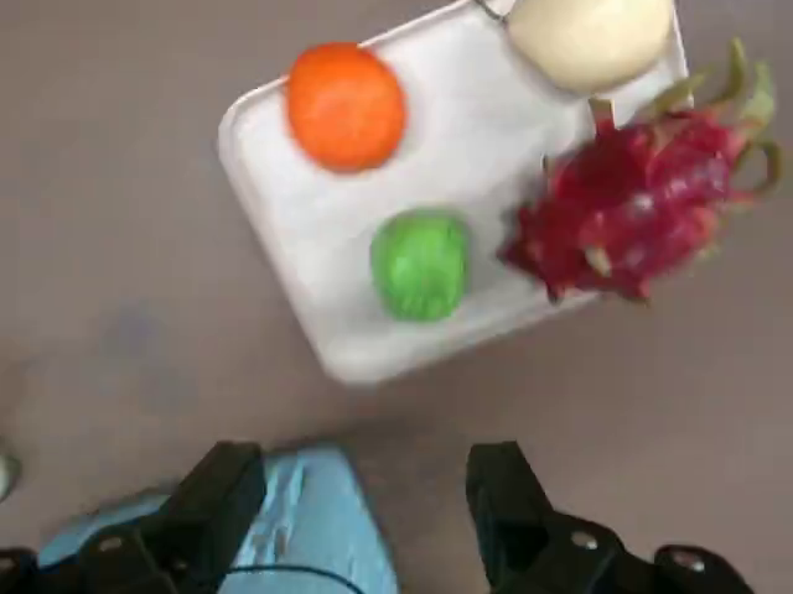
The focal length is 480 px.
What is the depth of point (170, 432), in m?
0.385
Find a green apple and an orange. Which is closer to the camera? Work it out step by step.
Green apple: pixel (420, 264), depth ≈ 28.6 cm
Orange: pixel (345, 107), depth ≈ 25.8 cm
Depths: 25.8 < 28.6
Answer: orange
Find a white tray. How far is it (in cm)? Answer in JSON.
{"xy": [285, 198], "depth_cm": 33.7}
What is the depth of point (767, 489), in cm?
42.6
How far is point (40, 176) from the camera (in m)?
0.327
